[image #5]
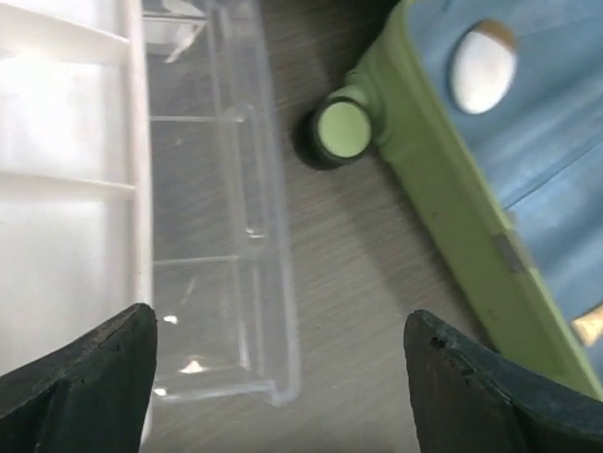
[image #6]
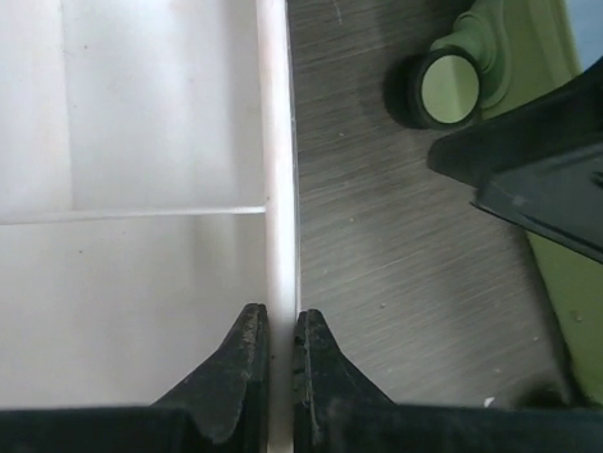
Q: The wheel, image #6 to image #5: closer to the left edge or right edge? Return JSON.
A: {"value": "left edge"}
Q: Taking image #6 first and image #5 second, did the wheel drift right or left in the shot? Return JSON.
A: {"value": "left"}
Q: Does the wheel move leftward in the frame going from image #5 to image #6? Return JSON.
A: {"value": "no"}
